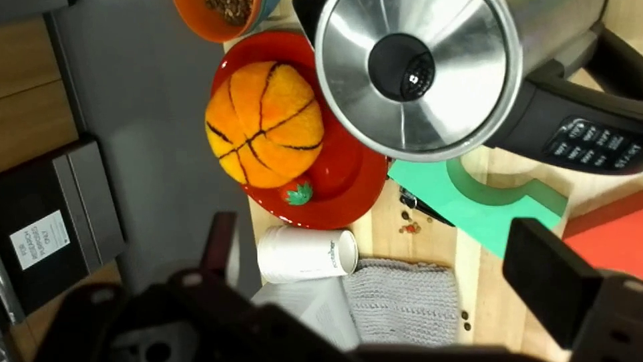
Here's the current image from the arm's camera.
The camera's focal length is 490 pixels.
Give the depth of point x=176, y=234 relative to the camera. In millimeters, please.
~2573 millimeters
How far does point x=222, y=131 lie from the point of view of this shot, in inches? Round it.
~21 inches
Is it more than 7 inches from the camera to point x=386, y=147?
Yep
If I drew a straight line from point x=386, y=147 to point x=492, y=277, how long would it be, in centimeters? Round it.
~34 centimeters
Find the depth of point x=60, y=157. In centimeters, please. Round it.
~240 centimeters
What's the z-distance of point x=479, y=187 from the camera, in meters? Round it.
~0.52 meters
